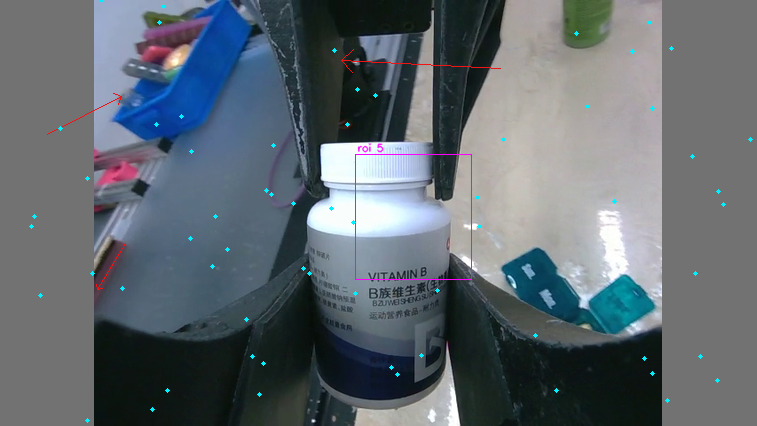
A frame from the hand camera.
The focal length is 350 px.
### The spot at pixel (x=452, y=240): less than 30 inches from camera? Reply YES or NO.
YES.

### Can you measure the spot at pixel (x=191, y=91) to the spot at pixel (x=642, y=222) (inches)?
30.3

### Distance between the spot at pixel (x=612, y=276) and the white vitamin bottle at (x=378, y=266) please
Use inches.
10.4

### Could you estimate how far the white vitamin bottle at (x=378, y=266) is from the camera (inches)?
4.0

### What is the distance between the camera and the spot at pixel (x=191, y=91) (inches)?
27.3

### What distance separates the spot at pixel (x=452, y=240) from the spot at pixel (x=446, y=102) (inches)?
10.6

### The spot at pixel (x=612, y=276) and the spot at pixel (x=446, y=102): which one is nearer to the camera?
spot at pixel (x=446, y=102)

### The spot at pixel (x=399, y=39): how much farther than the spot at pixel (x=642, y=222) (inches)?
11.4

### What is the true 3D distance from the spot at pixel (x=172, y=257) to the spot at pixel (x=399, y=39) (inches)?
20.0

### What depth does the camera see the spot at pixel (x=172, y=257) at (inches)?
21.2

